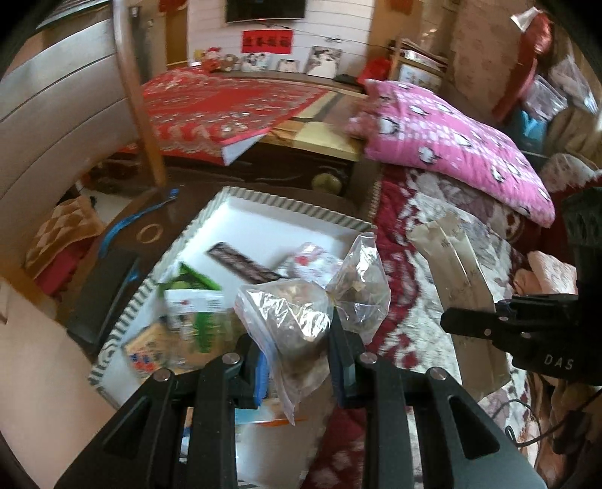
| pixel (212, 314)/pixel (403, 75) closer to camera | Pixel (212, 314). |
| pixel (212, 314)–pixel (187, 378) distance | 0.123 m. |
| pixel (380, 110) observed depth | 0.444 m. |
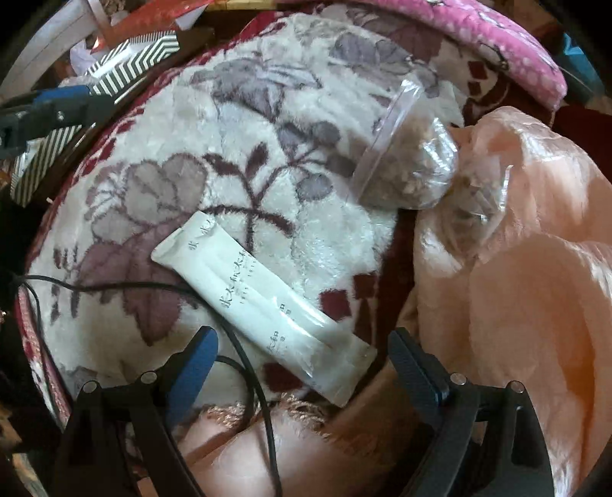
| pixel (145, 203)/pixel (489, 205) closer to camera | Pixel (489, 205). |
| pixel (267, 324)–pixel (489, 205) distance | 0.158 m. |
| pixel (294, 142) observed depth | 0.167 m. |
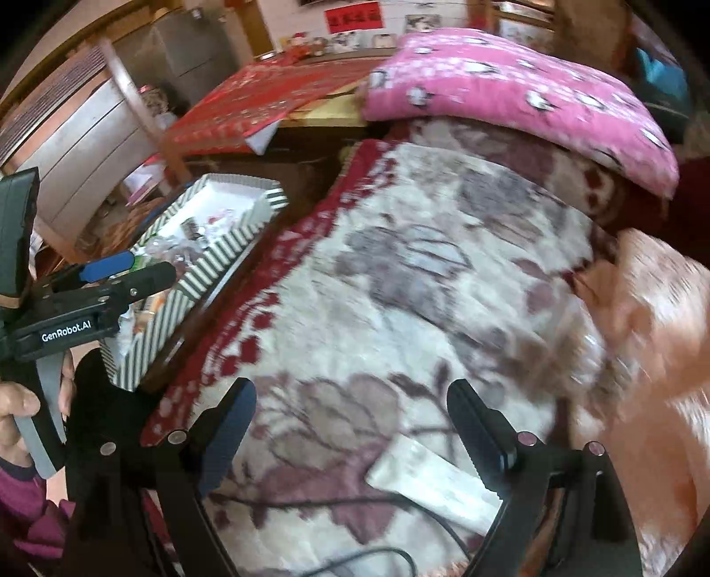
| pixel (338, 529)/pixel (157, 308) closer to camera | Pixel (338, 529). |
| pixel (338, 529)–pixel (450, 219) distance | 0.331 m. |
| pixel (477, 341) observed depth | 0.211 m. |
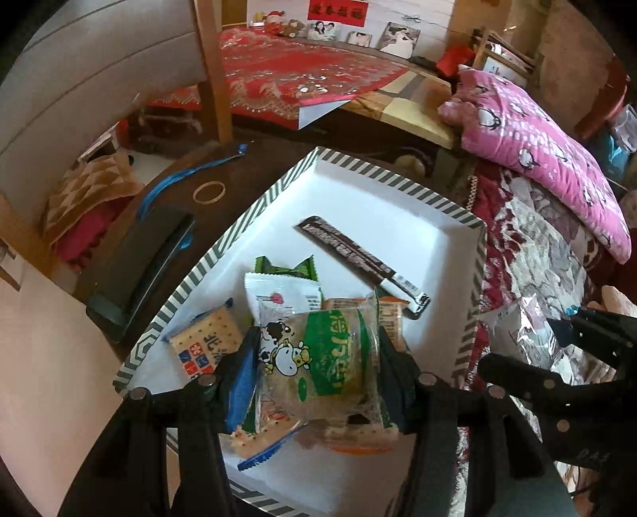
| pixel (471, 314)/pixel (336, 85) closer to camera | Pixel (471, 314). |
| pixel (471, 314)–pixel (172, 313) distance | 0.252 m. |
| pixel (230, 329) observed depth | 0.171 m. |
